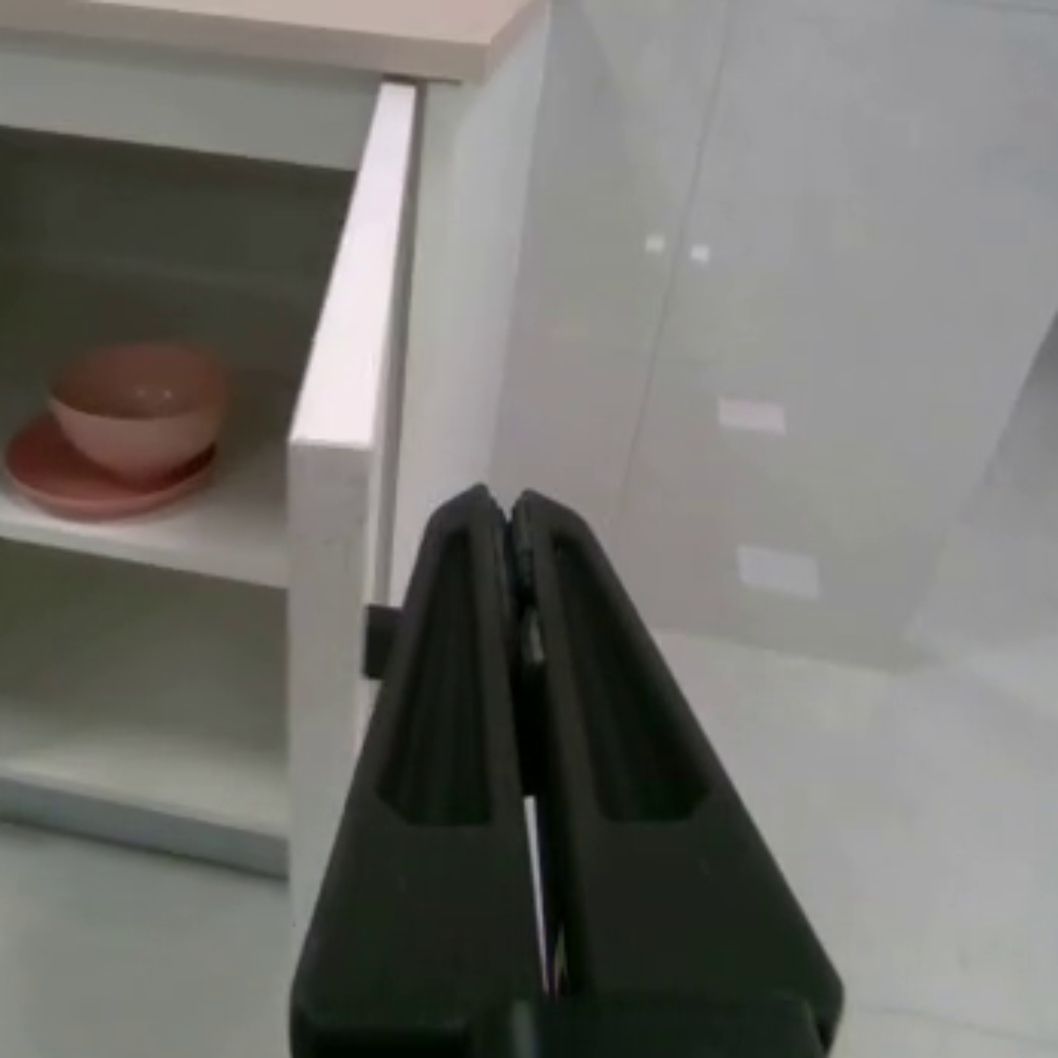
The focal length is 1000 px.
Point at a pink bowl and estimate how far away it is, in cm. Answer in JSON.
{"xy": [141, 394], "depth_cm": 86.1}
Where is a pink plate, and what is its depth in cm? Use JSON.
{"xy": [53, 474], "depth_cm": 80.2}
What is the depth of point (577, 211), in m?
1.131
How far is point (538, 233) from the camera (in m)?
1.120
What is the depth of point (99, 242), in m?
1.137
